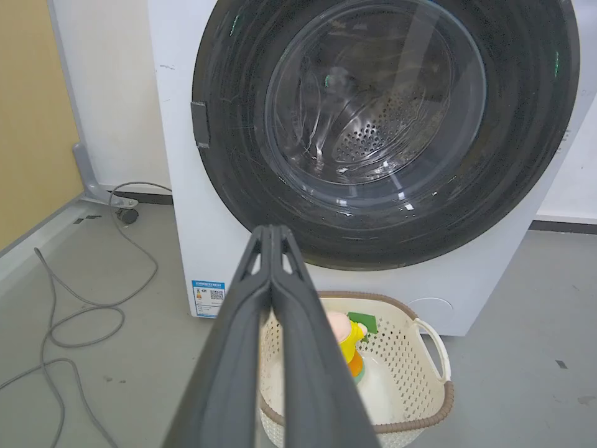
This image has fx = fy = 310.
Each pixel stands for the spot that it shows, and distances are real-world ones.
Prompt: Straight-line distance, pixel <70, 182> to pixel <236, 200>? Roughly is fine.
Response: I get 835mm.

Prompt: Find the distance between pixel <425, 262> and the camera. Roughly is fine.
Response: Depth: 578mm.

Prompt: Pixel <439, 51> is how far from the camera? Roughly is fine.
Response: Estimated at 405mm.

Prompt: How far does pixel <236, 200> lie from the point of view of this shot? Roughly is fine.
Response: 478mm from the camera.

Prompt: what is distance of pixel <458, 133> to the camera
Roughly is fine.
Response: Roughly 468mm.

Prompt: quick q: pixel <70, 182> under 450mm from the cam? Write 1 for yes and 0 for no.
Response: 0

Prompt: Looking at this photo, what's the depth of pixel <456, 418>? Roughly is fine.
Response: About 576mm.

Prompt: Say how far pixel <458, 133> is from pixel <80, 38>. Roughly is fine.
Response: Best guess: 1073mm.

